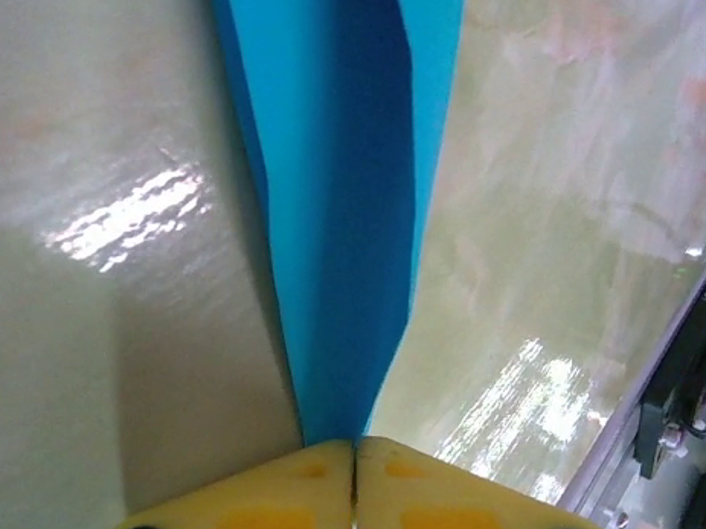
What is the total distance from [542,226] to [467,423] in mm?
47

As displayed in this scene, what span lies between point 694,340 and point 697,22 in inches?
7.41

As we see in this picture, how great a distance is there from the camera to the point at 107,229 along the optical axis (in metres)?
0.055

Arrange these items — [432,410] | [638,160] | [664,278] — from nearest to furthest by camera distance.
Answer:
[432,410] < [638,160] < [664,278]

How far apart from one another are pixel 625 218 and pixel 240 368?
14.6 centimetres

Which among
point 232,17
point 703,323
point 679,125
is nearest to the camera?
point 232,17

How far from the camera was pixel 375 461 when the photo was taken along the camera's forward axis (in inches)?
3.20

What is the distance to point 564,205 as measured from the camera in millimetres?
140

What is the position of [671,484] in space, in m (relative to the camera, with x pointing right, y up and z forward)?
(0.269, -0.185, 0.510)

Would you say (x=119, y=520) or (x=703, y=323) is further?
(x=703, y=323)

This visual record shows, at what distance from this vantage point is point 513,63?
0.102 meters

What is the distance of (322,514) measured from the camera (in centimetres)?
6.8

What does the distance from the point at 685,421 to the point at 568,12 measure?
0.278 meters

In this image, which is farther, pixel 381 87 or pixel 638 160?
pixel 638 160

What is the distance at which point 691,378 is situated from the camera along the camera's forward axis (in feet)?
1.037

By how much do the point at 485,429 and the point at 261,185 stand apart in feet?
0.330

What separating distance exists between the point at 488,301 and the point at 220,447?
0.220 feet

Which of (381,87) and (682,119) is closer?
(381,87)

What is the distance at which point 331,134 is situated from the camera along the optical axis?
0.065 m

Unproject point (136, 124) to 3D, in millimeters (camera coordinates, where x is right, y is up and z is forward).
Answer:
(-20, 13, 54)

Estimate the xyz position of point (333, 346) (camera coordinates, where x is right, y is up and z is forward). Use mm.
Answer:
(-3, -11, 80)

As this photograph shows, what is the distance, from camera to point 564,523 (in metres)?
0.066

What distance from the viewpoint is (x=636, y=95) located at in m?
0.156
